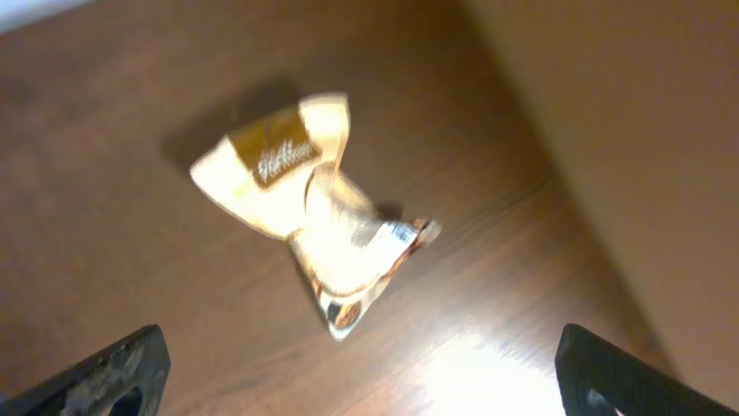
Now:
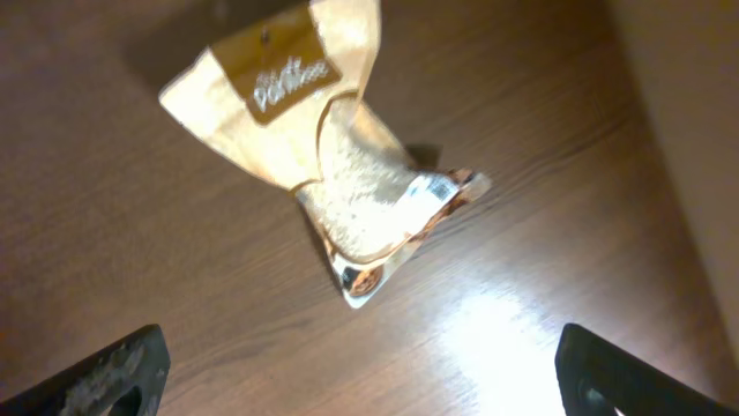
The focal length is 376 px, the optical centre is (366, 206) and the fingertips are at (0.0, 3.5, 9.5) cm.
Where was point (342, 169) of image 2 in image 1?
[325, 222]
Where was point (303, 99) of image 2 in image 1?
[294, 170]
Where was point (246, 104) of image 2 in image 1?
[252, 174]
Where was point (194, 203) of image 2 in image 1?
[208, 255]
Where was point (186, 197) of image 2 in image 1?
[201, 250]
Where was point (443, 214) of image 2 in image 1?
[407, 254]
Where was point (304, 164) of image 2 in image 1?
[295, 218]
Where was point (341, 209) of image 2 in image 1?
[325, 253]
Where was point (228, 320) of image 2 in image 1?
[231, 353]
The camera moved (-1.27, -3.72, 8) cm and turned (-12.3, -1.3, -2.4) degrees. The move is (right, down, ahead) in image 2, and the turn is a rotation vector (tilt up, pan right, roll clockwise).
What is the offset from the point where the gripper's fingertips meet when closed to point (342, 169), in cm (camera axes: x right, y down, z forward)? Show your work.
Same point in image 1: (325, 222)
Lens distortion: small
Without the rotation = (325, 222) rotated by (12.3, 1.3, 2.4) degrees = (334, 139)
Parallax in y = 139 - 169 = -30 px
Pixels from centre = 139 - 206 = -67 px
Depth = (focal length * move down - pixels from centre * move ahead) / parallax = (376 * (-3.72) - (-67) * 8) / (-30) = (-1398.72 - (-536)) / (-30) = -862.72 / (-30) = 28.8 cm
Right of the camera = (x - centre x) * depth / focal length = (342 - 366) * 28.8 / 376 = -1.8 cm
Down from the camera = (y - centre y) * depth / focal length = (169 - 206) * 28.8 / 376 = -2.8 cm
From the fingertips = (right, down, depth) - fingertips = (-1.8, -2.8, 28.8) - (0.0, 3.5, 9.5) = (-1.8, -6.3, 19.3) cm
Would the fingertips close on that exact spot? no
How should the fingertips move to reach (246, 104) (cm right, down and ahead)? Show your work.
Same point in image 1: (252, 174)
Lens distortion: small
Without the rotation = (252, 174) rotated by (12.3, 1.3, 2.4) degrees = (260, 86)
Parallax in y = 86 - 104 = -18 px
Pixels from centre = 86 - 206 = -120 px
Depth = (focal length * move down - pixels from centre * move ahead) / parallax = (376 * (-3.72) - (-120) * 8) / (-18) = (-1398.72 - (-960)) / (-18) = -438.72 / (-18) = 24.4 cm
Right of the camera = (x - centre x) * depth / focal length = (246 - 366) * 24.4 / 376 = -7.8 cm
Down from the camera = (y - centre y) * depth / focal length = (104 - 206) * 24.4 / 376 = -6.6 cm
From the fingertips = (right, down, depth) - fingertips = (-7.8, -6.6, 24.4) - (0.0, 3.5, 9.5) = (-7.8, -10.1, 14.9) cm
Would the fingertips close on that exact spot? no
